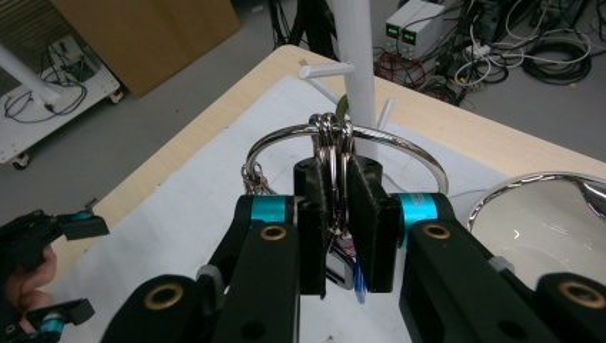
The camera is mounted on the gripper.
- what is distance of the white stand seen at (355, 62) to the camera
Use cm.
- 19.2 cm
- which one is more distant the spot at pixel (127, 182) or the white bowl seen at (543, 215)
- the spot at pixel (127, 182)
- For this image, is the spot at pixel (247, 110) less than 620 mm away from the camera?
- yes
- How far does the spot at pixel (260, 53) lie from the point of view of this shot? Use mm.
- 1667 mm
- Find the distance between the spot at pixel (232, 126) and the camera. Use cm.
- 47.0 cm
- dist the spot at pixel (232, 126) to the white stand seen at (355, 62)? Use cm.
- 31.1 cm
